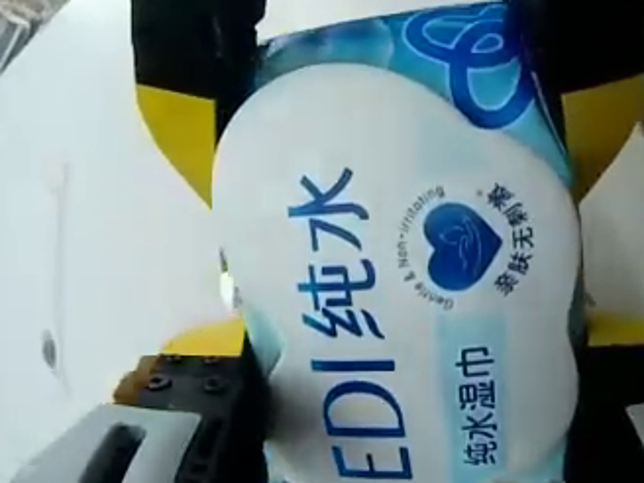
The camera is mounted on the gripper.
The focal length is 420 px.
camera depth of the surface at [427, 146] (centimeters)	7.1
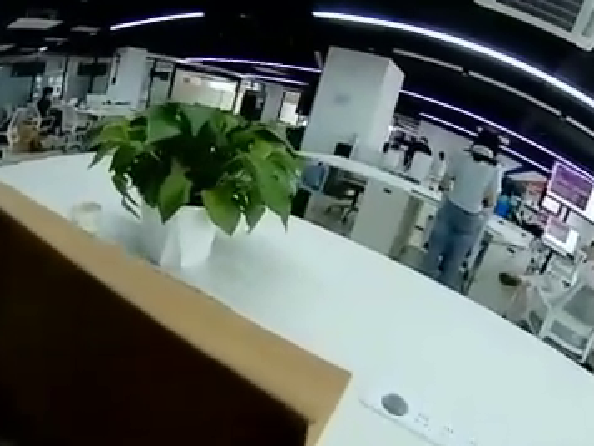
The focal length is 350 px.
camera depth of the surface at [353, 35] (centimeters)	482.0
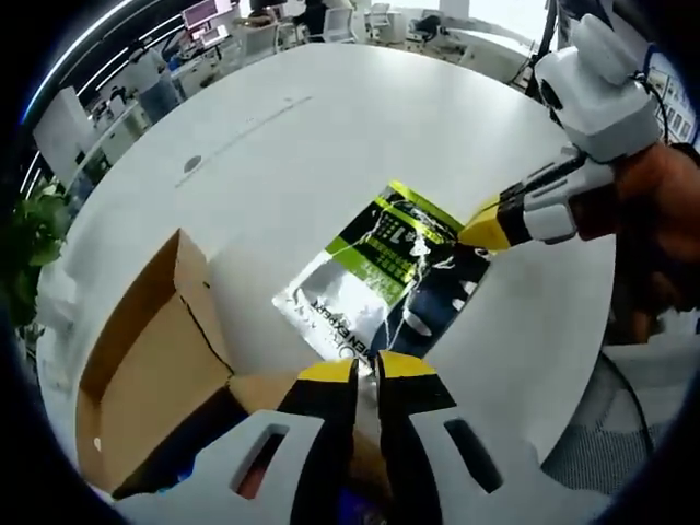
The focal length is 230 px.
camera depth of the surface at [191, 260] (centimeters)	13.8
